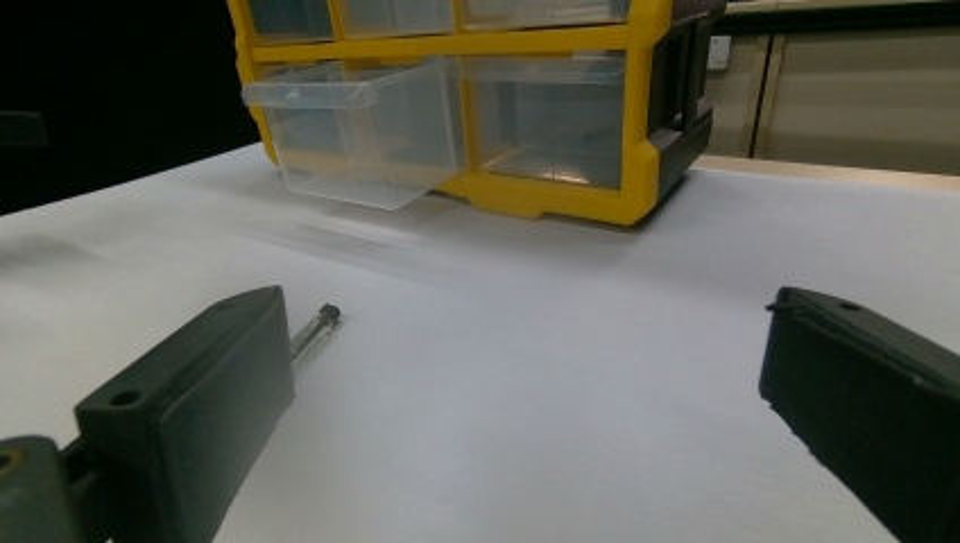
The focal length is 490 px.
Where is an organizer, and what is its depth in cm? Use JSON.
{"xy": [521, 107], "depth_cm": 33.0}
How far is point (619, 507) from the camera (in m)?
0.150
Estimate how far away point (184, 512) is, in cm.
6.0
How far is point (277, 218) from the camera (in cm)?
39.3
